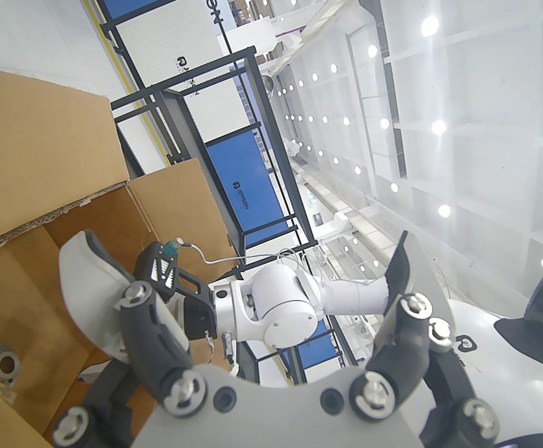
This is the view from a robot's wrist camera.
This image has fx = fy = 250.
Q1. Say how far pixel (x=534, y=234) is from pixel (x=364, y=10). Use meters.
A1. 5.15

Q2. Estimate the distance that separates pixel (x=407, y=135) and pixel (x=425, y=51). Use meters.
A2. 1.58

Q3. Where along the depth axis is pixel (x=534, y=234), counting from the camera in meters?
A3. 3.70

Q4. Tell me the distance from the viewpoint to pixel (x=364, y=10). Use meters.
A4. 4.74

